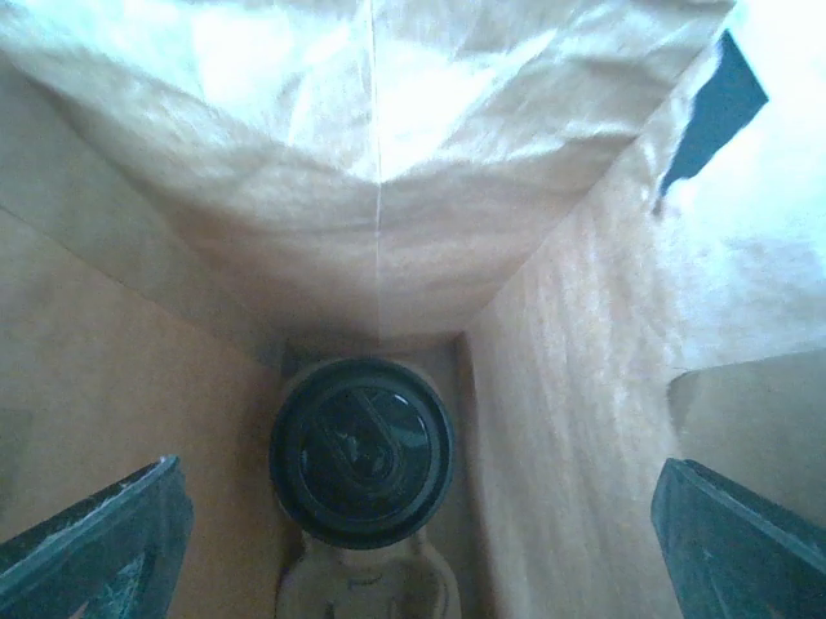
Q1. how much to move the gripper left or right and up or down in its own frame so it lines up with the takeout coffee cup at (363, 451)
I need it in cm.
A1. left: 2.6 cm / down: 9.2 cm

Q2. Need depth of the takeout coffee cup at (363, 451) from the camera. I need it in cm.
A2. 23.8 cm

